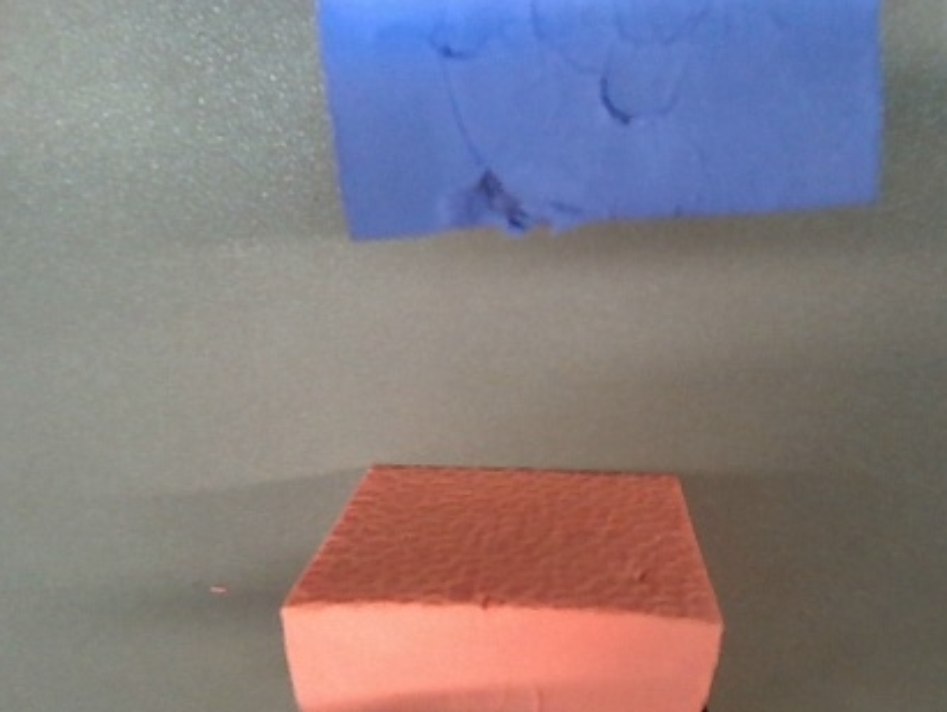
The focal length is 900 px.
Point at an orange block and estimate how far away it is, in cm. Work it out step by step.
Location: (502, 636)
Edge pixels: (301, 708), (701, 708)
Apparent span = 701 − 301 = 400 px
Physical span ≈ 5.5 cm
Depth = focal length × physical span ÷ apparent span = 900 × 5.5 ÷ 400 = 12.4 cm
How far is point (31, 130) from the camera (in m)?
0.156
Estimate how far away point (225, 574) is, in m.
0.182
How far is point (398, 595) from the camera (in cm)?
12.0
